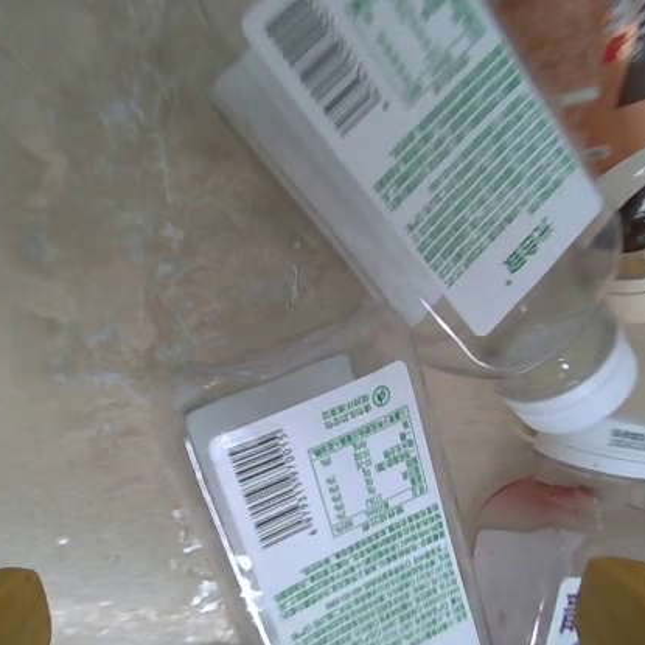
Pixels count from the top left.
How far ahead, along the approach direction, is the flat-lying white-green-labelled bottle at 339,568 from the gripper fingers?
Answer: Roughly 0.046 m.
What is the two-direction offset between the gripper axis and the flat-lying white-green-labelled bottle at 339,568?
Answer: Right 0.008 m / down 0.040 m.
